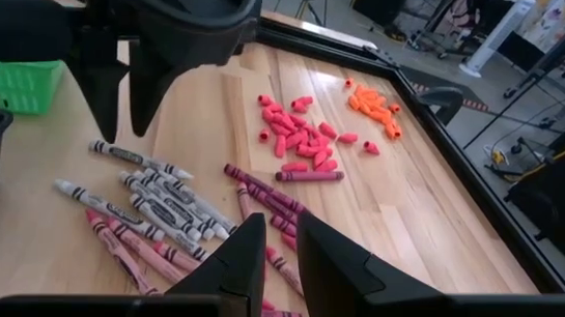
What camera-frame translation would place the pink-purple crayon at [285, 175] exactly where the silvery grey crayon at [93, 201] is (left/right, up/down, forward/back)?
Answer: Left: 14.4cm, down: 1.6cm and back: 8.7cm.
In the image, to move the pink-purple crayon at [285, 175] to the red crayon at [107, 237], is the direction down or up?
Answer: Down.
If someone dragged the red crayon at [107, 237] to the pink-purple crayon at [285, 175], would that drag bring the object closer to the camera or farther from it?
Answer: Farther.
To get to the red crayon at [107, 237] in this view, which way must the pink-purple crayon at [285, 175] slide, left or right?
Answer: Left.
